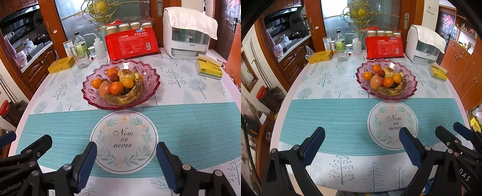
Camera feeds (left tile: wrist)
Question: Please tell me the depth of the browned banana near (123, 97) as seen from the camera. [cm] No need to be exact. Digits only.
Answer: 37

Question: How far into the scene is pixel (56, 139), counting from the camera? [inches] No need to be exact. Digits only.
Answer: 14

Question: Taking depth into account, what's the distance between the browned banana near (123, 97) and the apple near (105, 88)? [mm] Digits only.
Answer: 78

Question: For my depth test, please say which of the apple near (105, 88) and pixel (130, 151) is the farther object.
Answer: apple near (105, 88)

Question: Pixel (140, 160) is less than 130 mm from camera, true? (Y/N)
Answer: N

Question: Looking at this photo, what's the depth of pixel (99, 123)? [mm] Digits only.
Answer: 375

